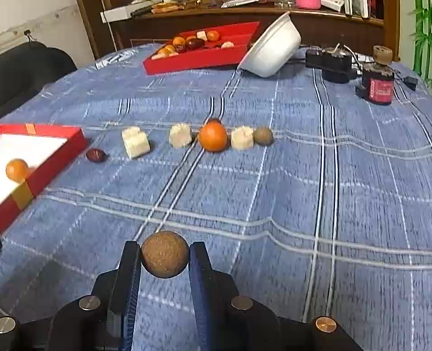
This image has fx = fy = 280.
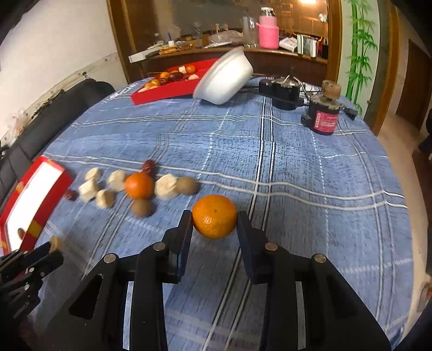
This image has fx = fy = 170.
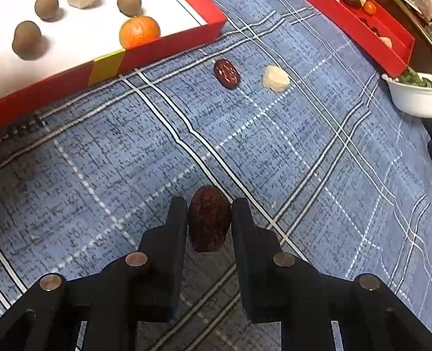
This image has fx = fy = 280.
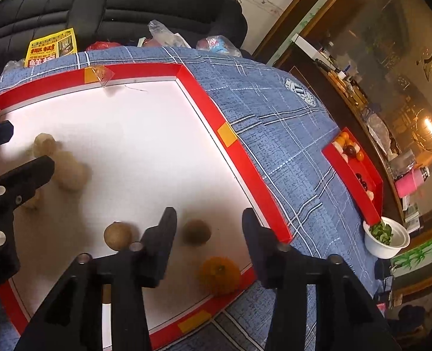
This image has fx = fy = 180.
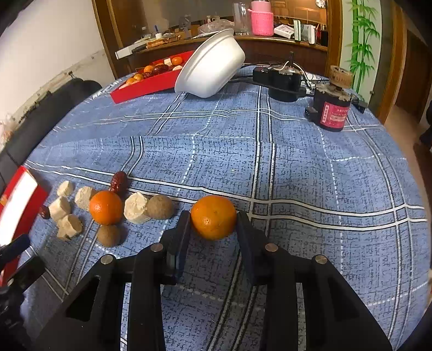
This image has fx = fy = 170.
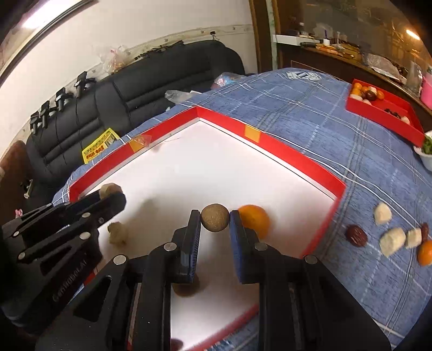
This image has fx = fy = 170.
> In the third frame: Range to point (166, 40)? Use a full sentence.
Point (166, 40) is at a depth of 19.6cm.
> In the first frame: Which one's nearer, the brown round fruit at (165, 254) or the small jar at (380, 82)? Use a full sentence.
In the comparison between the brown round fruit at (165, 254) and the small jar at (380, 82), the closer to the camera is the brown round fruit.
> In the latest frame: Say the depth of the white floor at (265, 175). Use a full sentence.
Along the camera's viewing axis, the white floor at (265, 175) is 18.5cm out.
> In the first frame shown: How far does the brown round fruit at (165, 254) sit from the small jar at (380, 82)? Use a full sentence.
The small jar at (380, 82) and the brown round fruit at (165, 254) sit about 42.1cm from each other.
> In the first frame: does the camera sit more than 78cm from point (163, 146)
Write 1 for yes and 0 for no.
0
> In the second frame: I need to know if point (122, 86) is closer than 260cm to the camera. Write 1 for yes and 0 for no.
1
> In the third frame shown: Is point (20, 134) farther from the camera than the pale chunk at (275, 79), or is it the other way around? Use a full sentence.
Comparing the pale chunk at (275, 79) and point (20, 134), the more distant object is the pale chunk at (275, 79).
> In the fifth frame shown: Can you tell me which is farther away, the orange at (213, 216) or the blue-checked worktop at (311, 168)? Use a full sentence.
Of the orange at (213, 216) and the blue-checked worktop at (311, 168), the one sitting further away is the blue-checked worktop.
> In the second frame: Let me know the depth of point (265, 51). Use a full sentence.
Point (265, 51) is at a depth of 47.4cm.
